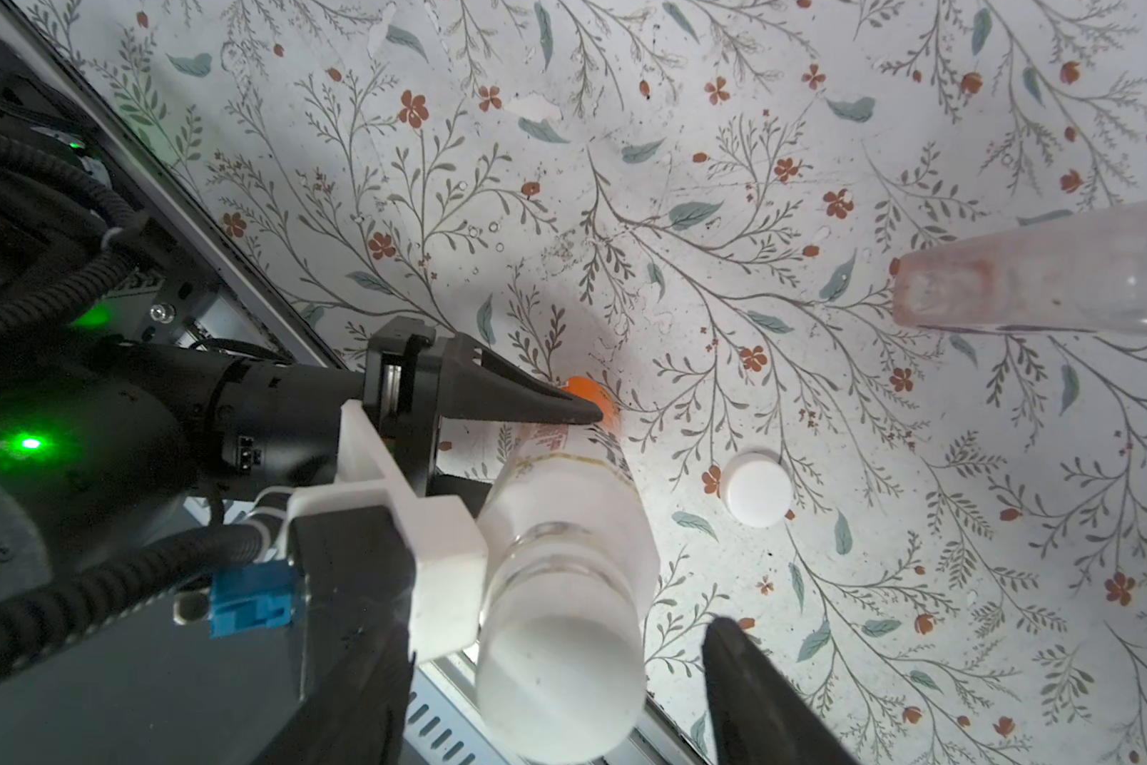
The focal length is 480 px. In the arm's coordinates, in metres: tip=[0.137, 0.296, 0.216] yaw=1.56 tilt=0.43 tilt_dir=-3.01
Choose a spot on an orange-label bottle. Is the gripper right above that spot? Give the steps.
Orange-label bottle: at (566, 490)
Where the gripper would land: (561, 624)
Error right in the picture ≈ -0.001 m
Error up in the picture ≈ 0.016 m
Picture right, in the arm's axes = (cos(yaw), sin(yaw)) = (cos(1.56), sin(1.56)) = (0.011, 1.000)
Picture up, in the arm's axes = (-sin(yaw), cos(yaw)) = (-1.000, 0.011)
Move = error right · picture right + error up · picture up = -0.001 · (0.011, 1.000) + 0.016 · (-1.000, 0.011) = (-0.016, -0.001) m
Goal = tip + move = (0.137, 0.296) + (-0.016, -0.001) = (0.121, 0.295) m
Distance to move = √((-0.016)² + (-0.001)²) = 0.016 m
Lined up (within 0.02 m)? 0.016 < 0.02, so yes
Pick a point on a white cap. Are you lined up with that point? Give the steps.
White cap: at (556, 686)
Where the gripper would land: (561, 624)
Error right in the picture ≈ -0.001 m
Error up in the picture ≈ -0.013 m
Picture right, in the arm's axes = (cos(yaw), sin(yaw)) = (cos(1.56), sin(1.56)) = (0.011, 1.000)
Picture up, in the arm's axes = (-sin(yaw), cos(yaw)) = (-1.000, 0.011)
Move = error right · picture right + error up · picture up = -0.001 · (0.011, 1.000) + (-0.013) · (-1.000, 0.011) = (0.013, -0.001) m
Goal = tip + move = (0.137, 0.296) + (0.013, -0.001) = (0.150, 0.295) m
Distance to move = √(0.013² + (-0.001)²) = 0.013 m
Lined up (within 0.02 m)? 0.013 < 0.02, so yes
